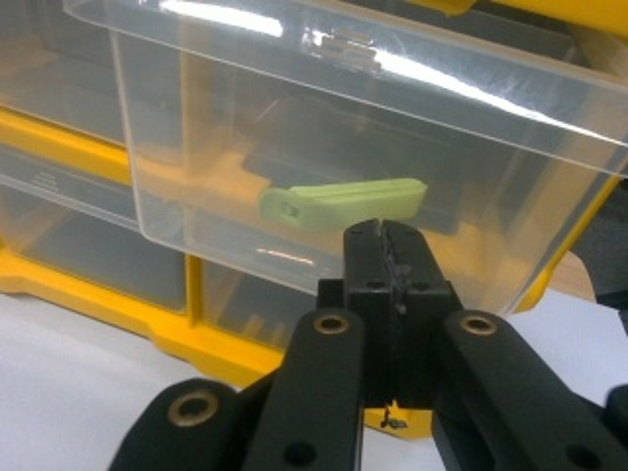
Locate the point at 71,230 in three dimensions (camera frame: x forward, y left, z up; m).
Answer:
(0.215, 0.119, 0.002)

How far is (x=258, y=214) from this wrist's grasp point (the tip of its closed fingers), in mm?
59

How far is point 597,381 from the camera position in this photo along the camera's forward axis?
10.66 inches

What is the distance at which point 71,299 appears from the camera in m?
0.237

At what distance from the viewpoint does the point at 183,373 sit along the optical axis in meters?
0.234

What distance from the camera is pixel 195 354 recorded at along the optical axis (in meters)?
0.226

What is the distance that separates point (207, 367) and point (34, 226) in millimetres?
114

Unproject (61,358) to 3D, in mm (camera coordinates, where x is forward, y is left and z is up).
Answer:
(230, 132, -64)

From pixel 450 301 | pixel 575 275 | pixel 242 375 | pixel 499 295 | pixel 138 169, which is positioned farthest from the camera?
pixel 575 275

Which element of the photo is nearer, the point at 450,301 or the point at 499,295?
the point at 450,301

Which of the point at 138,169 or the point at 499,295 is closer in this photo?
the point at 499,295

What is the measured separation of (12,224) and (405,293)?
0.228m

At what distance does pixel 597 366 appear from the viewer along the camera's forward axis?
28.1 centimetres

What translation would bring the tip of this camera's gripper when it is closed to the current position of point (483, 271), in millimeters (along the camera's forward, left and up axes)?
(15, -36, -5)

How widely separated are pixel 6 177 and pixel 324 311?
17.6 centimetres

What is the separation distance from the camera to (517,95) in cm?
9.4

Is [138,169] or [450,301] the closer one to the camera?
[450,301]

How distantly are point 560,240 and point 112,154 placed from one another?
6.43 inches

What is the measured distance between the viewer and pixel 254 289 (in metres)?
0.200

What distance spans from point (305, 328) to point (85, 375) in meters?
0.200

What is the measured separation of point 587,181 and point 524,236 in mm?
24

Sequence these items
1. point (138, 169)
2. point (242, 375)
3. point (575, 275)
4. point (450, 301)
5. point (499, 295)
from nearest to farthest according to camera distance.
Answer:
1. point (450, 301)
2. point (499, 295)
3. point (138, 169)
4. point (242, 375)
5. point (575, 275)

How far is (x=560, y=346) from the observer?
289 millimetres

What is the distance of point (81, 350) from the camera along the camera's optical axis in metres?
0.236

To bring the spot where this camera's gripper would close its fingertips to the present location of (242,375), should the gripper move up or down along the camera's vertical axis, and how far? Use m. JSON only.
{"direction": "down", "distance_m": 0.066}

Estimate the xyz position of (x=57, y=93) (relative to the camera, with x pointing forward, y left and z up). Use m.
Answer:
(0.168, 0.098, 0.055)

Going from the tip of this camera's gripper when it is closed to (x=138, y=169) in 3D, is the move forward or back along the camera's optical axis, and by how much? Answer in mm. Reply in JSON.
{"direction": "forward", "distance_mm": 50}
